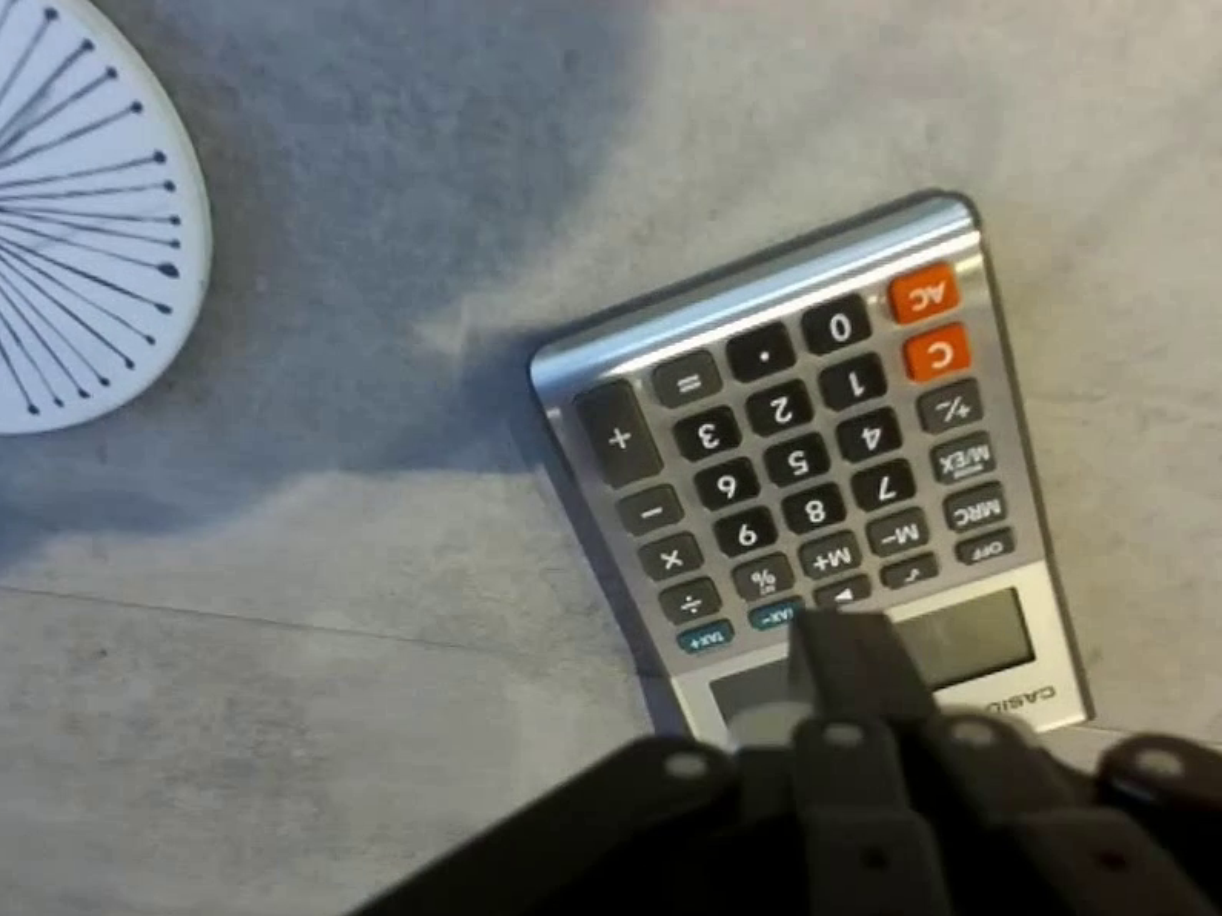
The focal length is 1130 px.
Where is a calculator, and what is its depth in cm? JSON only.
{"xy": [787, 404], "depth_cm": 24.8}
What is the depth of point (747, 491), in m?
0.26
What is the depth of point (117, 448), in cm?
26.3
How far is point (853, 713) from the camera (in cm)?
13.2
